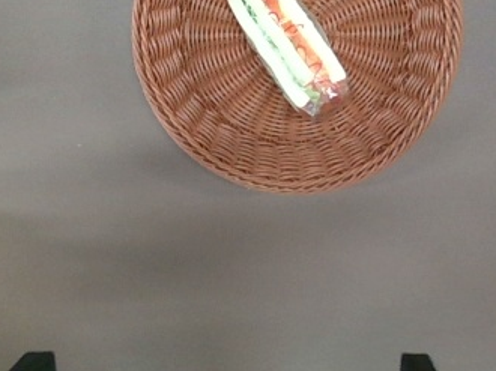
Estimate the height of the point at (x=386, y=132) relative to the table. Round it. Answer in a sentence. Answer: Measured up from the table, the point at (x=386, y=132) is at 4 cm.
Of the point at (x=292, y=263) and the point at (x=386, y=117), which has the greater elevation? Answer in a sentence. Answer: Of the point at (x=292, y=263) and the point at (x=386, y=117), the point at (x=386, y=117) is higher.
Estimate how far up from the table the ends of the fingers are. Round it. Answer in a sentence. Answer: To bring its tips level with the table, the hand must descend 44 cm.
